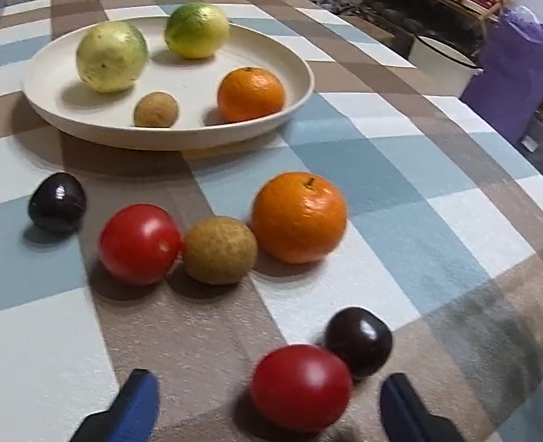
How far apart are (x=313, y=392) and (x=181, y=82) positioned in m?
0.234

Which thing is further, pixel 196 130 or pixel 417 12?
pixel 417 12

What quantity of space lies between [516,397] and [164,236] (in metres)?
0.174

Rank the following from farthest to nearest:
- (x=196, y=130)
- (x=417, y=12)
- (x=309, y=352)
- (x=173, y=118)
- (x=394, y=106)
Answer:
(x=417, y=12), (x=394, y=106), (x=173, y=118), (x=196, y=130), (x=309, y=352)

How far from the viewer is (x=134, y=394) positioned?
9.2 centimetres

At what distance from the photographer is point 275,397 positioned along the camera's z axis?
10.9cm

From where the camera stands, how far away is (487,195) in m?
0.262

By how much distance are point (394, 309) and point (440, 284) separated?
0.037 meters

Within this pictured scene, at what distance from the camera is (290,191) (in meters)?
0.161

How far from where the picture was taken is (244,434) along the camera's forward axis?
0.387 feet

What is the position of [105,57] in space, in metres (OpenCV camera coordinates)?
(-0.099, -0.101, 0.210)

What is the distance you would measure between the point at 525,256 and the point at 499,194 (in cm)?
6.4

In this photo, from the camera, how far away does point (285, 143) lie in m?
0.244

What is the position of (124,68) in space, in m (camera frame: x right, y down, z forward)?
(-0.089, -0.096, 0.219)

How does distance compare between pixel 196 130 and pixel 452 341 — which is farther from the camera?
pixel 196 130

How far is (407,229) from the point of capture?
0.693 ft

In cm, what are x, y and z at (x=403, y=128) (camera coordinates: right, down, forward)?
(10.6, -7.6, 30.0)

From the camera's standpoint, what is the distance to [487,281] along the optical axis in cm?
19.7

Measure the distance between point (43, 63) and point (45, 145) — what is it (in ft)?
0.269

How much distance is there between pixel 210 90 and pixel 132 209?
0.152m

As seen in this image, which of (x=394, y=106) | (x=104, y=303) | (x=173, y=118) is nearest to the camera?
(x=104, y=303)

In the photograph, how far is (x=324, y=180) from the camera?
0.558 ft
